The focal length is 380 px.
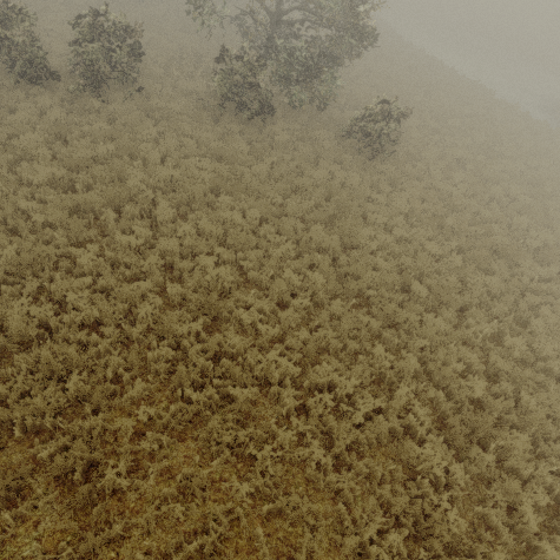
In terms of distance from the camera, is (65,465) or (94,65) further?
(94,65)

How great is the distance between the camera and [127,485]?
5522 millimetres

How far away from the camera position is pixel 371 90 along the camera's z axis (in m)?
24.2

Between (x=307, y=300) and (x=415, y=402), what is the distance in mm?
3283

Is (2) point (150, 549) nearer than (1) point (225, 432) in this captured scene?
Yes

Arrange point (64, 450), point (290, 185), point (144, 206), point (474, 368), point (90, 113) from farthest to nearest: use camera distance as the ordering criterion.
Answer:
point (90, 113)
point (290, 185)
point (144, 206)
point (474, 368)
point (64, 450)

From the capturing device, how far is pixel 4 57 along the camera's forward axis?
13.4 m

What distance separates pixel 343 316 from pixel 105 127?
10500mm

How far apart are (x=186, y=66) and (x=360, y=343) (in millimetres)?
17585

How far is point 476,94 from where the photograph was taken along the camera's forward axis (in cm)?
2827

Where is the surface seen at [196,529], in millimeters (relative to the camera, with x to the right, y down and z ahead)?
(-1288, 3840, 5583)

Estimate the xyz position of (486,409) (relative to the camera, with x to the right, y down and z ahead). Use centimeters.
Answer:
(442, 280, 807)

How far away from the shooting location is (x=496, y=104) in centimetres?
2822

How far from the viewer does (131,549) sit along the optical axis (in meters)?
5.13

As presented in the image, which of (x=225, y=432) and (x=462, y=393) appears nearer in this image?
(x=225, y=432)

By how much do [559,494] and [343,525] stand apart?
14.8 ft

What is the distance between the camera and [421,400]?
8.29 m

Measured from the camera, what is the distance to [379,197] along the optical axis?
45.5 ft

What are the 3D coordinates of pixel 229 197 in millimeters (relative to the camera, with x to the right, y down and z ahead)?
(-1608, -2567, 11963)

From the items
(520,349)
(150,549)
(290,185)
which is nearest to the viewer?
(150,549)

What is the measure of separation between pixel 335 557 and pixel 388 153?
15642mm

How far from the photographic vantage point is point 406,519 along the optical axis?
20.1ft
